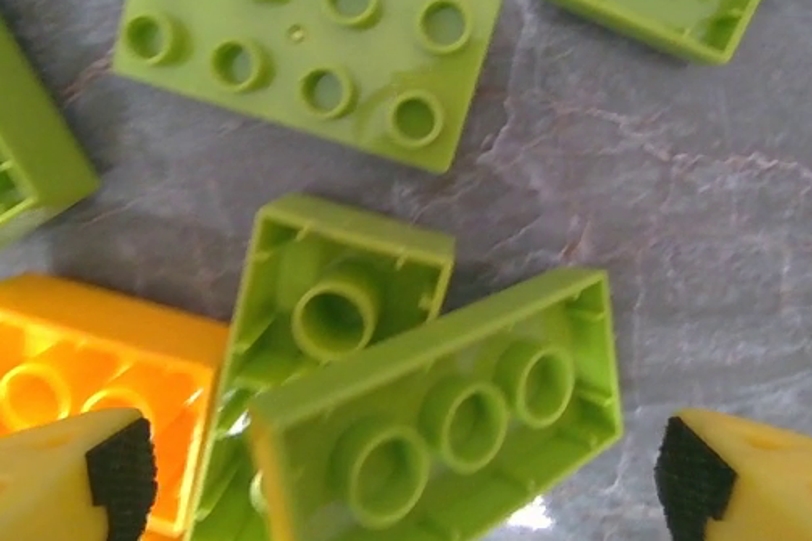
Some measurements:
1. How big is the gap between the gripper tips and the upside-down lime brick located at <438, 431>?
About 0.6 centimetres straight-line.
